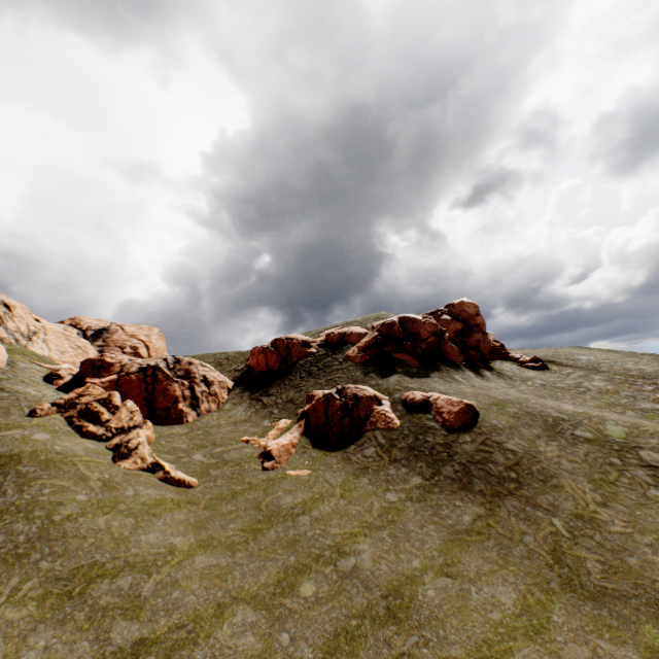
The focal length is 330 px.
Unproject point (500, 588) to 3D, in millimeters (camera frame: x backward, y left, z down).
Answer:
(-12008, -6248, 9437)

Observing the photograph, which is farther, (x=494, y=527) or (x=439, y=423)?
(x=439, y=423)

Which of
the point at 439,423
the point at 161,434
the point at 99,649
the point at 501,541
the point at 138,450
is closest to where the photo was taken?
the point at 99,649

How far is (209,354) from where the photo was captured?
49.6m

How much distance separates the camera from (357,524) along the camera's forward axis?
1541cm

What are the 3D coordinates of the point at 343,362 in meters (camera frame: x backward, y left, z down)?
(-31.72, -1.34, 3.22)

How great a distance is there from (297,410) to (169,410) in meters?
10.4

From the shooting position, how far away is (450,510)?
16047 millimetres

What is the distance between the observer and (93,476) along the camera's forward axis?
15.9m

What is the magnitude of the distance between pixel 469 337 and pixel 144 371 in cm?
3471

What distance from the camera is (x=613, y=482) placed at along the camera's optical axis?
17188 mm

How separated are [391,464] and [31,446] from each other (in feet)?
61.9

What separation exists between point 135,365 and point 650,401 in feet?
148

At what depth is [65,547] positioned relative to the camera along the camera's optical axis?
12273 millimetres

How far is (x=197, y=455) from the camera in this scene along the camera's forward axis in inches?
853

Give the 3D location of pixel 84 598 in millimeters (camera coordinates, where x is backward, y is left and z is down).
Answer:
(-10852, 8054, 8868)

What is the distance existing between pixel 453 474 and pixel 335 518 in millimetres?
6994

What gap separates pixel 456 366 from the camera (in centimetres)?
3200

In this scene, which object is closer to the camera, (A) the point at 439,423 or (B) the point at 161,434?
(A) the point at 439,423

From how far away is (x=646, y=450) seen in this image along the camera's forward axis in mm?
19391

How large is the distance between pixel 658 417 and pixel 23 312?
73.1 m

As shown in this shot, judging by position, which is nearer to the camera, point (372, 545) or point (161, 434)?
point (372, 545)

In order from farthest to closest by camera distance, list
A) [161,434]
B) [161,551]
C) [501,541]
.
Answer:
1. [161,434]
2. [501,541]
3. [161,551]
